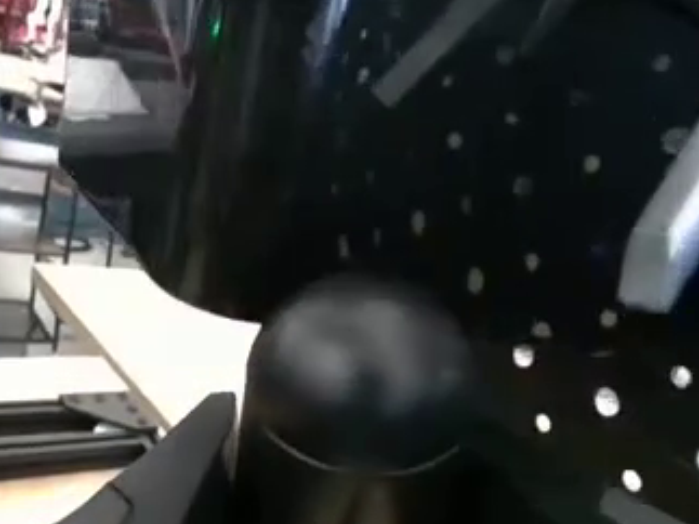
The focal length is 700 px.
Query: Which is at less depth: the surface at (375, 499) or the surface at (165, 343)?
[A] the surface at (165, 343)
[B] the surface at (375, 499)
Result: B
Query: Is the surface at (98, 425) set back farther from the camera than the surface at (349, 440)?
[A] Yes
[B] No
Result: A
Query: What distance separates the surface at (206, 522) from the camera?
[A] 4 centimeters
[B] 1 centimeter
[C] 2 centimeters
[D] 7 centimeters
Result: D
